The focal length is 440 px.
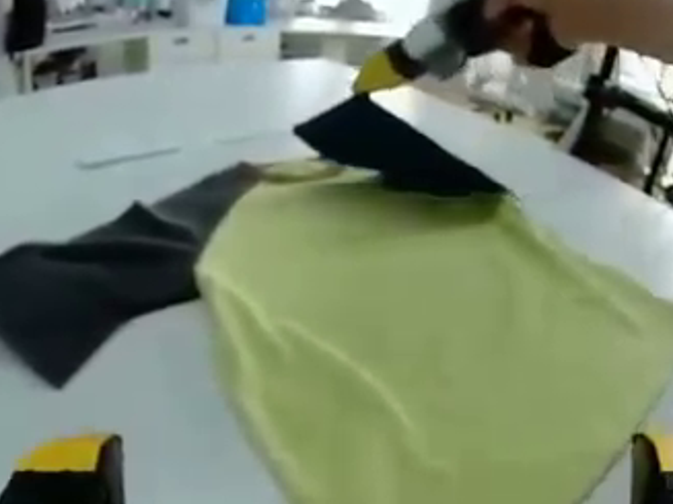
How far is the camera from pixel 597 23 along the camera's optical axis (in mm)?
240

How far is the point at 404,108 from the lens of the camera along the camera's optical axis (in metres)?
0.799

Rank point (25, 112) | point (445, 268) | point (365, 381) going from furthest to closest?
point (25, 112)
point (445, 268)
point (365, 381)

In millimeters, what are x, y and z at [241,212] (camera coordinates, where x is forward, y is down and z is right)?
(378, -34, -83)

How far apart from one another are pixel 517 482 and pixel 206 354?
18.3cm

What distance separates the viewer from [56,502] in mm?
66

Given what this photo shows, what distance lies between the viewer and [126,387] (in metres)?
0.214

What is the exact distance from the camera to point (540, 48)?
280mm

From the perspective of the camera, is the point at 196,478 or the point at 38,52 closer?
the point at 196,478

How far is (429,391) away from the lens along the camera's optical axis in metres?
0.229

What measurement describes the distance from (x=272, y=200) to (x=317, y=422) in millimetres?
241

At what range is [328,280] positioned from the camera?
0.309 metres

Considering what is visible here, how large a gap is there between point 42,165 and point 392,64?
438mm

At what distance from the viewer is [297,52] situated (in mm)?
3522

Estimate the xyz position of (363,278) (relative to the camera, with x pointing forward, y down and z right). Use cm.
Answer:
(31.4, 1.9, 1.9)

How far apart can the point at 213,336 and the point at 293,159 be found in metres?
0.302

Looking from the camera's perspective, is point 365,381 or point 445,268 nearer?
point 365,381

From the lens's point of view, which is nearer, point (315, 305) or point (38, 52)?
point (315, 305)

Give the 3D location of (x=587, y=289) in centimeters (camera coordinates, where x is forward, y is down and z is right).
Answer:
(32.4, 3.1, 21.0)

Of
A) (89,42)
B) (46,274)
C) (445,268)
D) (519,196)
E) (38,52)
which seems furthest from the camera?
(89,42)

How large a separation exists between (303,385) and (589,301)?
0.793 ft

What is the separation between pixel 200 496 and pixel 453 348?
17.1 centimetres

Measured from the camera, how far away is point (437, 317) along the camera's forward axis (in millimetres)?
285
